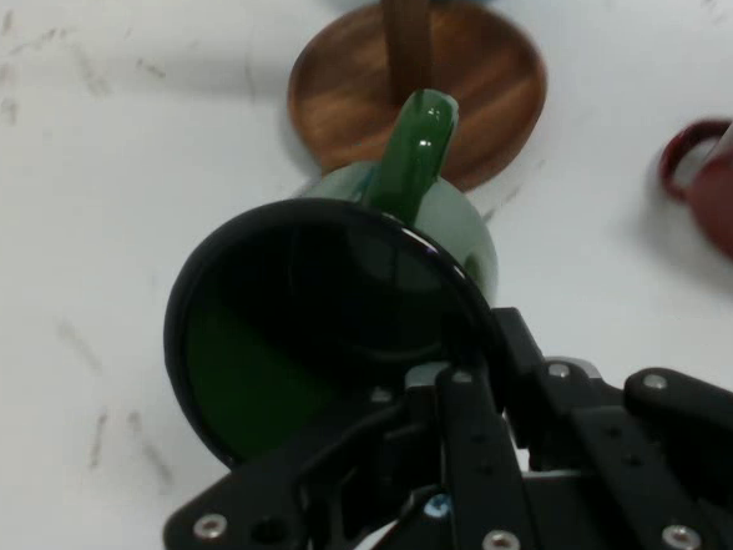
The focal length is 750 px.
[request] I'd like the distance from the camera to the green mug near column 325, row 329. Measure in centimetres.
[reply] 25.0 centimetres
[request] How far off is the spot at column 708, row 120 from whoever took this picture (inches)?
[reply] 15.7 inches
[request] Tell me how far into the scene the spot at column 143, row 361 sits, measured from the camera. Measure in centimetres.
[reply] 35.9 centimetres
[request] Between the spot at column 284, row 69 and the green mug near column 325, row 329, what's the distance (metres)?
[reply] 0.260 metres
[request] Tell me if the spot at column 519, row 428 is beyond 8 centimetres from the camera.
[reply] yes
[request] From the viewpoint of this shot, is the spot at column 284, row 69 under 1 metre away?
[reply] yes
